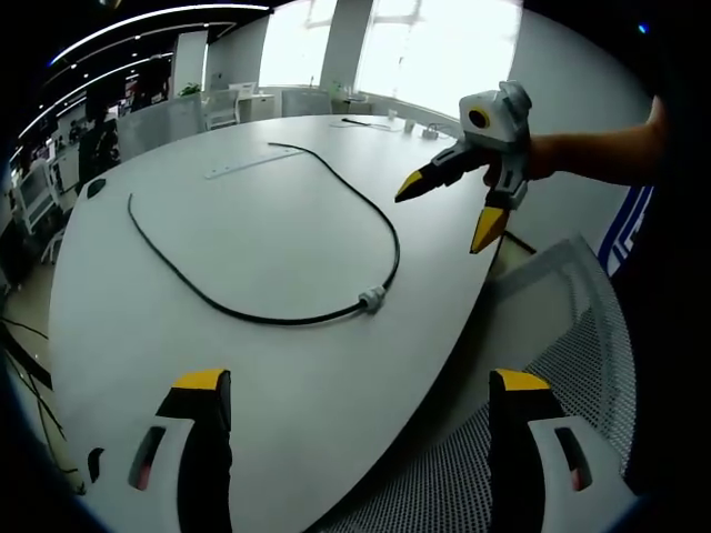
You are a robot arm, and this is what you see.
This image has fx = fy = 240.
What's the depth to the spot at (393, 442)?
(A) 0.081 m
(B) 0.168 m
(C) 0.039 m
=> (B) 0.168 m
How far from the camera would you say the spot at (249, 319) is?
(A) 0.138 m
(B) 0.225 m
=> (B) 0.225 m
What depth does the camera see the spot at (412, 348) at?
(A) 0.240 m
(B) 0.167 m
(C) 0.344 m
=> (A) 0.240 m
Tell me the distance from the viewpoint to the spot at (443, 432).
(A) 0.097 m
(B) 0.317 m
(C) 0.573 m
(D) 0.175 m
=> (D) 0.175 m
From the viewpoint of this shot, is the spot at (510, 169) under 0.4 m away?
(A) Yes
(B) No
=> (A) Yes
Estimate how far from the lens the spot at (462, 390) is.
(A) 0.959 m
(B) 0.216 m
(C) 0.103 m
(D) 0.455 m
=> (B) 0.216 m
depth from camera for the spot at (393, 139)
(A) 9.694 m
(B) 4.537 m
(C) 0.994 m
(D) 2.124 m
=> (C) 0.994 m
